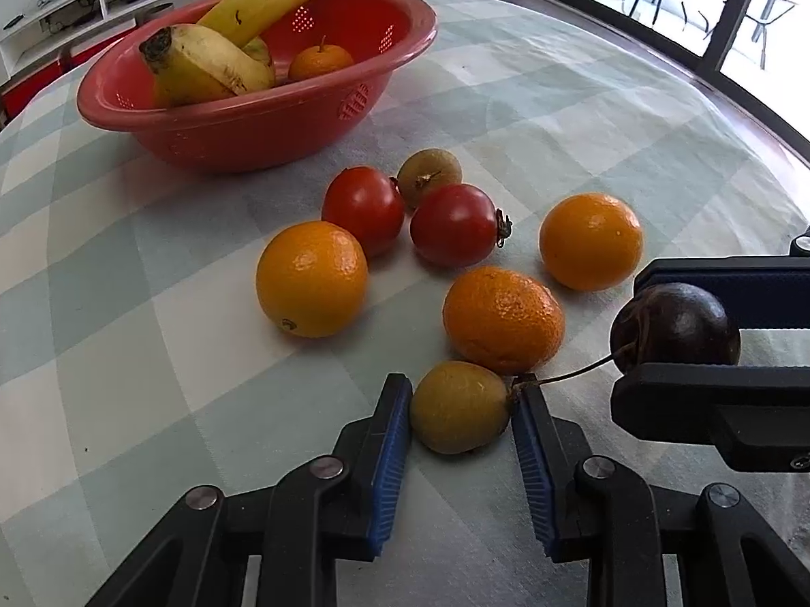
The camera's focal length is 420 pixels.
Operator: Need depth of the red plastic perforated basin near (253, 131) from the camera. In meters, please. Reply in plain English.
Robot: Relative to the camera, the red plastic perforated basin near (253, 131) sits at a depth of 0.141m.
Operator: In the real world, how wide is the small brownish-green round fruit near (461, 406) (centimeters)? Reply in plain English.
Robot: A grasp on the small brownish-green round fruit near (461, 406) requires a jaw opening of about 2.7cm.
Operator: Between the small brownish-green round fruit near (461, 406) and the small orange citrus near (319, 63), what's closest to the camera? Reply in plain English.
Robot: Measured from the camera, the closer of the small brownish-green round fruit near (461, 406) and the small orange citrus near (319, 63) is the small brownish-green round fruit.
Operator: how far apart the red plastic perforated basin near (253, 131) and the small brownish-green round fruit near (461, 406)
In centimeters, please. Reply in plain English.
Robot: The estimated distance from the small brownish-green round fruit near (461, 406) to the red plastic perforated basin near (253, 131) is 12.5cm.
